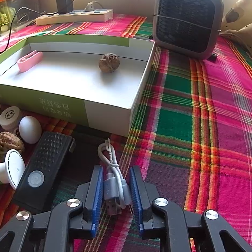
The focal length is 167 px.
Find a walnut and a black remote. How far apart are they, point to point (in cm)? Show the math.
Walnut: at (109, 62), depth ≈ 19.7 cm
Black remote: at (44, 169), depth ≈ 10.7 cm
Difference in the image plane ≈ 12.0 cm
Depth difference = 19.7 − 10.7 = 9.0 cm
Distance = √(difference in the image plane² + depth difference²) = √(12.0² + 9.0²) = 15.0 cm
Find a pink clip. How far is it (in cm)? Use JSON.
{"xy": [30, 61], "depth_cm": 22.6}
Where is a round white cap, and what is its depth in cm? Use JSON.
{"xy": [9, 117], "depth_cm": 14.4}
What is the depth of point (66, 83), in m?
0.201
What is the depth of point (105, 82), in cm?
20.0
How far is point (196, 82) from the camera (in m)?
0.208
